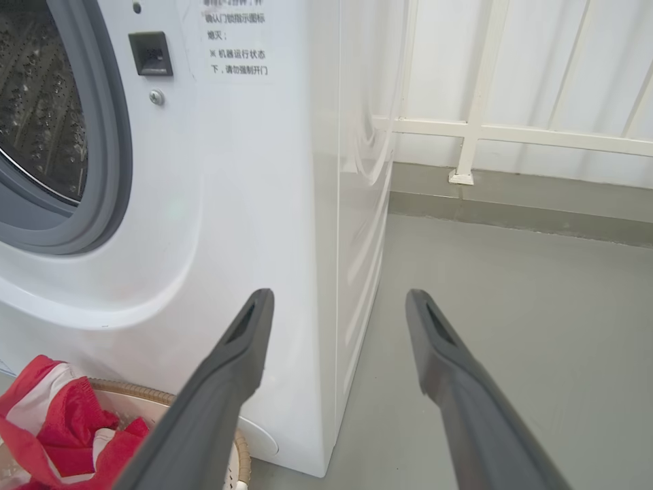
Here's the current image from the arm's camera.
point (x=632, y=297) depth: 714mm
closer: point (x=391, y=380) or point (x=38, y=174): Point (x=38, y=174)
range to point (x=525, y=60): 981mm
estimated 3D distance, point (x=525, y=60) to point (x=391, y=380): 988mm
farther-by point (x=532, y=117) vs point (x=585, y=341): 432mm
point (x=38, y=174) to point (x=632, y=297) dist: 1101mm
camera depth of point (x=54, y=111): 562mm
